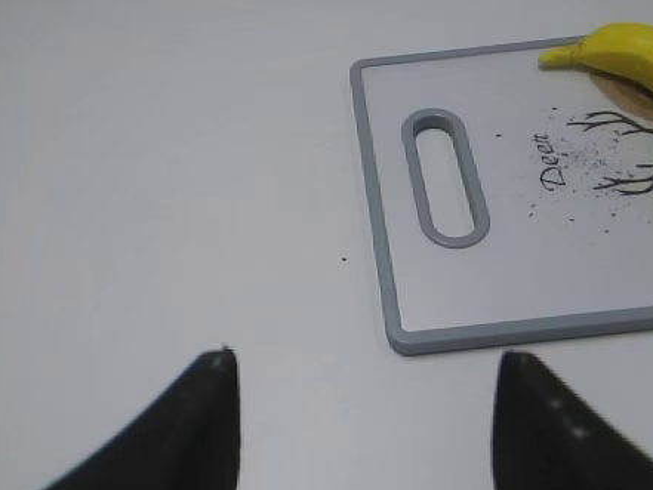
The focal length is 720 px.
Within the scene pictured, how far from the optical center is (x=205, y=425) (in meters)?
0.099

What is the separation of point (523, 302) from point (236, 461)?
0.291 metres

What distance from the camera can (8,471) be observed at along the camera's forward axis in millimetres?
359

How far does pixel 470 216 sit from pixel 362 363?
4.42 inches

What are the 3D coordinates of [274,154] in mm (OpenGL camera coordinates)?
(-34, 59, -470)

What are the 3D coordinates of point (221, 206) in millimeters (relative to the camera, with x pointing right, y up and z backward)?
(-64, 24, -447)

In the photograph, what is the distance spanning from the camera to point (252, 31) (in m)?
0.548

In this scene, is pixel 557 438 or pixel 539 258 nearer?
pixel 557 438

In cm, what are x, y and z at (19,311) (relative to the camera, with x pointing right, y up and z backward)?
(-16.9, -3.6, -41.3)

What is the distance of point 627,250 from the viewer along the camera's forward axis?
1.310 feet

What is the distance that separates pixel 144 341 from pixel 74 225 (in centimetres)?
9.8

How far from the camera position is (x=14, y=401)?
0.380 m

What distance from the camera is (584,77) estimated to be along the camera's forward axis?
0.484 metres

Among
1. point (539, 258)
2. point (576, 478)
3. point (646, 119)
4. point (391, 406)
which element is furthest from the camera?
point (646, 119)

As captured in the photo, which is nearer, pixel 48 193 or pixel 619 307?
pixel 619 307

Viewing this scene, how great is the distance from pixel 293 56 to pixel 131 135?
130mm

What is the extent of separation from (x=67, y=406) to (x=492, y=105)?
311mm

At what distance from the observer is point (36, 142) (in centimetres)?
49.3

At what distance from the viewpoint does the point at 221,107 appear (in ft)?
1.644

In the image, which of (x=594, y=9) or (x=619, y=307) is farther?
(x=594, y=9)

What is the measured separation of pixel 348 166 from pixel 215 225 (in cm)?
9.2

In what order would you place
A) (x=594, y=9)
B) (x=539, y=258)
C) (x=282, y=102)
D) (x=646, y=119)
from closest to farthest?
(x=539, y=258)
(x=646, y=119)
(x=282, y=102)
(x=594, y=9)

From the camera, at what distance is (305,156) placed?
46.7 centimetres
